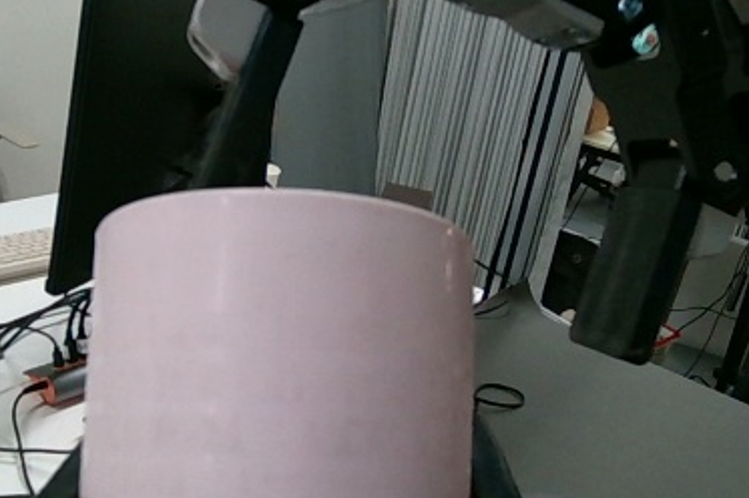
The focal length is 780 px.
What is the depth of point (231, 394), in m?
0.105
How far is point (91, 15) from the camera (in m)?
0.645
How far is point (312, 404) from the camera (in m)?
0.106
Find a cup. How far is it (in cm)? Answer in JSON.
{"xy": [280, 392], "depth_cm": 10.5}
